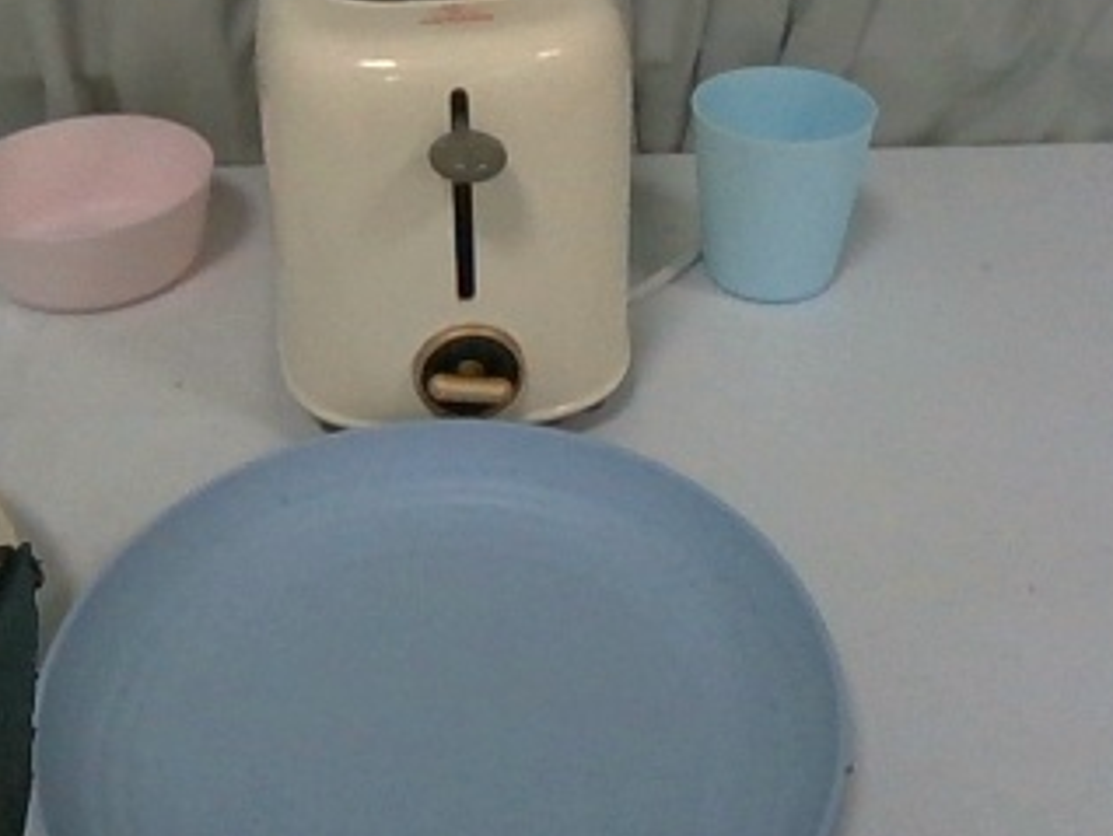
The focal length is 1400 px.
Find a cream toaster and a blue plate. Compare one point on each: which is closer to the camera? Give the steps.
Cream toaster: pixel (449, 134), depth ≈ 45.2 cm
Blue plate: pixel (442, 746), depth ≈ 40.0 cm
Compare the depths: 40.0 < 45.2
Answer: blue plate
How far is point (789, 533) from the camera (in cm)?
48.3
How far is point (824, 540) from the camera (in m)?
0.479
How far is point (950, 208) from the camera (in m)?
0.681
